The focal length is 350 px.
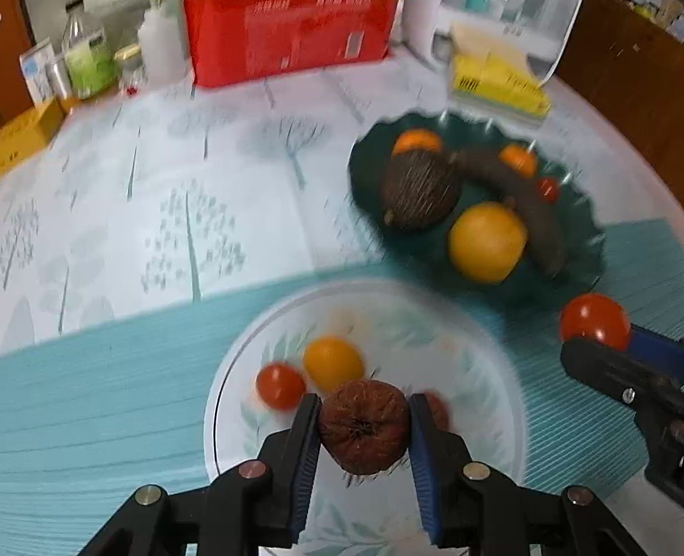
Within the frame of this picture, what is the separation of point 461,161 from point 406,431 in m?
0.26

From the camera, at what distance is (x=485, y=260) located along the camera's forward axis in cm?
21.4

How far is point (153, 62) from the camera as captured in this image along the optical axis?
1.270ft

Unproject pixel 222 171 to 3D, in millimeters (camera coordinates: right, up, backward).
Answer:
(-111, 101, -302)

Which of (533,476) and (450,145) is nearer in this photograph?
(533,476)

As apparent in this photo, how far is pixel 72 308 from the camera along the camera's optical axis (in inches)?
8.62

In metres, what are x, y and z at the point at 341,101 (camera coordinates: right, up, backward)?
(-0.002, 0.213, -0.382)

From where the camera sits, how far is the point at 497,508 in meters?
0.06

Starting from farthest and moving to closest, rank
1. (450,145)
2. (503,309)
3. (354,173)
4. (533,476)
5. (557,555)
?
(450,145), (354,173), (503,309), (533,476), (557,555)

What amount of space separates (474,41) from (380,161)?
0.27 m

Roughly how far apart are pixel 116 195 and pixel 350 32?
0.36 meters

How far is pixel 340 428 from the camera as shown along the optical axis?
9.6cm

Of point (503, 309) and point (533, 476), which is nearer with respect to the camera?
point (533, 476)

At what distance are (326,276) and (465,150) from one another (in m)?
0.18

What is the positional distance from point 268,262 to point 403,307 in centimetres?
10.1

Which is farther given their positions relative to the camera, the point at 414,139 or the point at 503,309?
the point at 414,139

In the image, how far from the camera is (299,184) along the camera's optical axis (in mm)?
294

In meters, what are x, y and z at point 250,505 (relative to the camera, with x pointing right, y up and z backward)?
(-0.021, -0.048, -0.062)

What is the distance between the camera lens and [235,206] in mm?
278

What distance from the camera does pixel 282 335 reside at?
0.716 ft

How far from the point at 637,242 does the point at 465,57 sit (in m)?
0.32

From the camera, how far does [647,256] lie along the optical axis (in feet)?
0.95

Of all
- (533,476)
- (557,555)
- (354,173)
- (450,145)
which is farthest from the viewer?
(450,145)
